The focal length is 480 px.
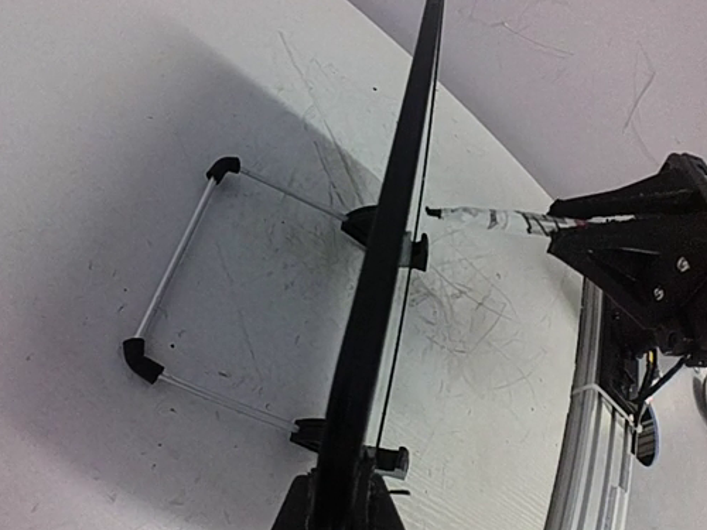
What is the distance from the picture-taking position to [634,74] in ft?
1.638

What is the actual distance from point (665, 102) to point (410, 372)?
48.3 centimetres

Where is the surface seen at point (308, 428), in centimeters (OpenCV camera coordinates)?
(-2.5, 9.3, 26.2)

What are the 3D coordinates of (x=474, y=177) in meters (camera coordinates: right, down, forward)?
(0.132, -0.095, 0.509)

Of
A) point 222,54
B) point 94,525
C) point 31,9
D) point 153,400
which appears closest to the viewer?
point 94,525

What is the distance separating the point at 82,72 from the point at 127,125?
0.059 metres

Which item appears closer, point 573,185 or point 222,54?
point 222,54

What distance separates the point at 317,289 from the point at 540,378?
0.237 meters

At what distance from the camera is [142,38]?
33.2 centimetres

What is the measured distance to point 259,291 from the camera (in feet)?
0.959

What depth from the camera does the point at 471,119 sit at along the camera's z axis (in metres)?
0.581

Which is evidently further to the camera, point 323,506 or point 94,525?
point 94,525

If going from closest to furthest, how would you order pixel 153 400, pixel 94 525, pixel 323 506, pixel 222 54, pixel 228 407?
pixel 323 506, pixel 94 525, pixel 153 400, pixel 228 407, pixel 222 54

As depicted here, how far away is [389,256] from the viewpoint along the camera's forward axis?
3.11 inches

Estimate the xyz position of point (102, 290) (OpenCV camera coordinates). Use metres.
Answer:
(-0.134, 0.015, 0.234)

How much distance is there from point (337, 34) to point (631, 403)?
0.524 meters

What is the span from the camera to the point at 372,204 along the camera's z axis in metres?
0.392

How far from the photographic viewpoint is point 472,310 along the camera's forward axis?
0.403 metres

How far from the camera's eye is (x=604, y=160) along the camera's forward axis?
0.581m

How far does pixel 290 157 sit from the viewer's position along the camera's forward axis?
363mm

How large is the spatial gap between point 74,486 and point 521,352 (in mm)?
366

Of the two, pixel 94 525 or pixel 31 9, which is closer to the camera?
pixel 94 525

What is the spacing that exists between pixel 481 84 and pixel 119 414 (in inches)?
22.51
